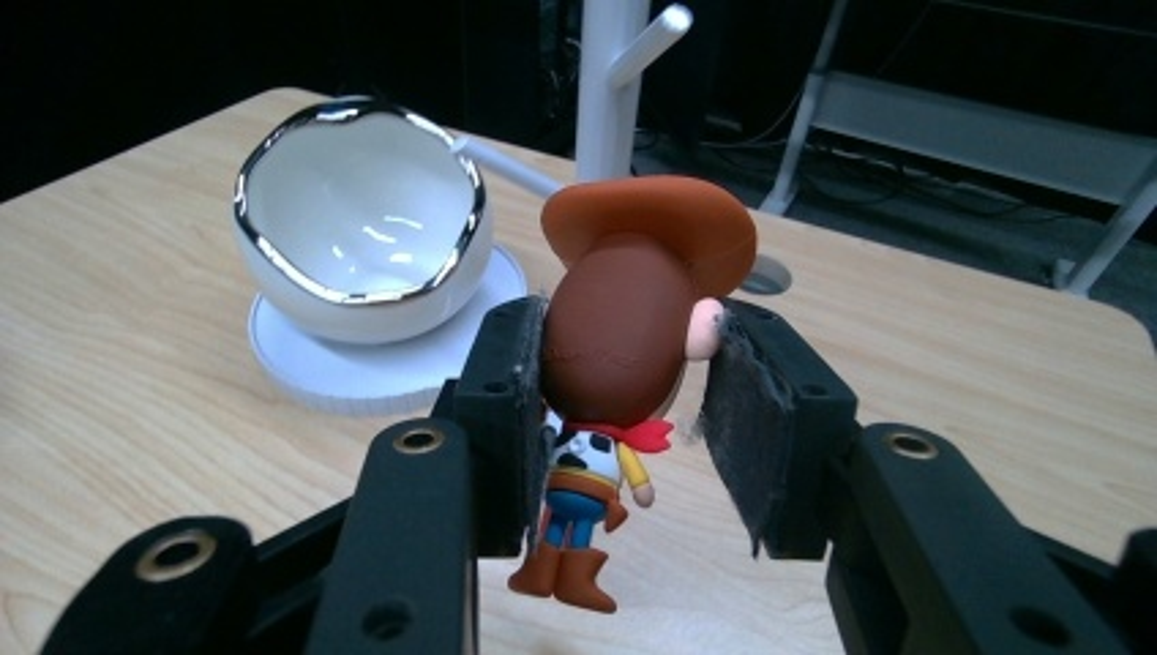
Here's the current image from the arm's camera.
[request] Output the position of the figurine relative to the camera: x, y, z in inches, axes x right, y down, z forward.
[reply] 0.5, -0.7, 4.2
